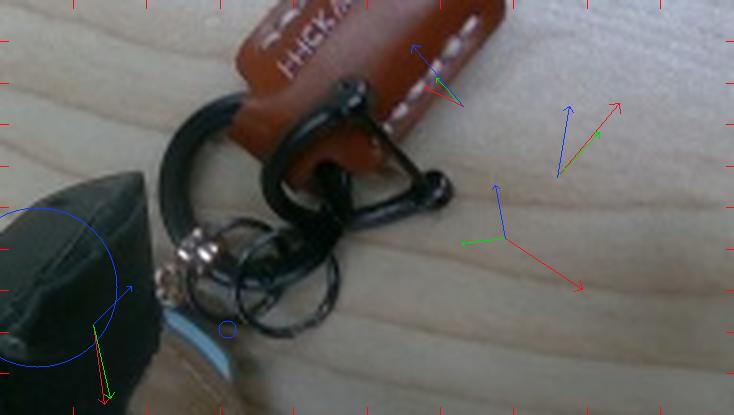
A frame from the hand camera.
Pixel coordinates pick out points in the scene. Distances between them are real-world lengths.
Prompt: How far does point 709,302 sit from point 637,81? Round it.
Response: 3 centimeters

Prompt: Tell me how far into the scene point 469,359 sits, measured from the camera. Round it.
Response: 12 centimeters

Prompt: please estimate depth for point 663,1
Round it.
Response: 12 centimeters

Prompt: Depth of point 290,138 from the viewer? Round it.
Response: 11 centimeters

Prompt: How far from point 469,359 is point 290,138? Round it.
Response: 4 centimeters

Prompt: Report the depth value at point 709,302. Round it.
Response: 12 centimeters

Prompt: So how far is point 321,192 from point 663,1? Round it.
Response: 6 centimeters

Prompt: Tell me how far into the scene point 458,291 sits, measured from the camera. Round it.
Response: 12 centimeters

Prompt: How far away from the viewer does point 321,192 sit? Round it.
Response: 11 centimeters

